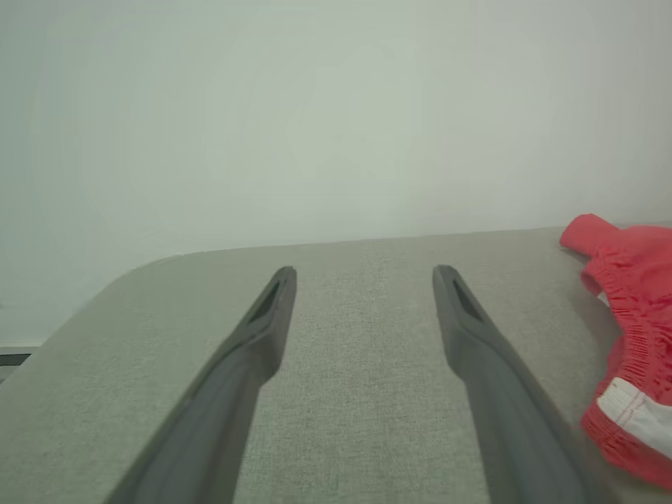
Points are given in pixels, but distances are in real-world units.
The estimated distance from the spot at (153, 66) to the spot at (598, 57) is 721 mm.
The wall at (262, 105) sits 568 mm from the camera.
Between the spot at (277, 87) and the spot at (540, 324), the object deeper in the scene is the spot at (277, 87).
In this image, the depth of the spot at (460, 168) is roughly 604 mm.
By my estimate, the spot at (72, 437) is 255 mm from the camera.
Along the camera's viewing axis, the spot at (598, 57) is 511 mm out.
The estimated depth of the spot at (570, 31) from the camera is 498 mm.
